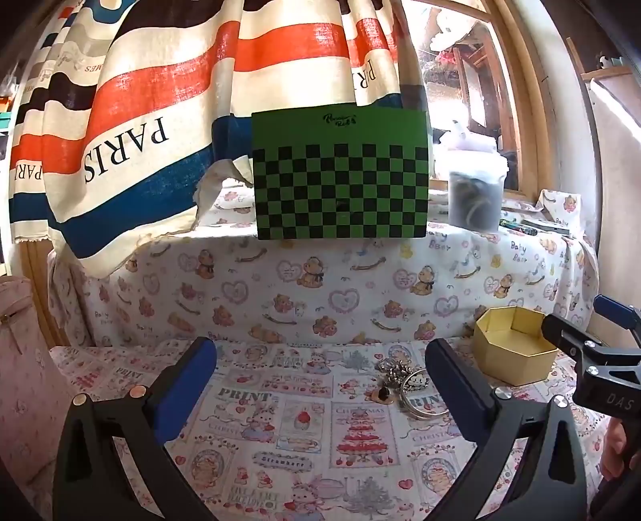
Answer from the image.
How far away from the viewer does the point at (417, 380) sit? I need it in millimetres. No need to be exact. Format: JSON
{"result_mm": 224}
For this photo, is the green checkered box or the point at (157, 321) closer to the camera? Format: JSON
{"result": "green checkered box"}
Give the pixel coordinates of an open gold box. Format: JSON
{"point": [515, 363]}
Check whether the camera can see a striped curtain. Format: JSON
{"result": true}
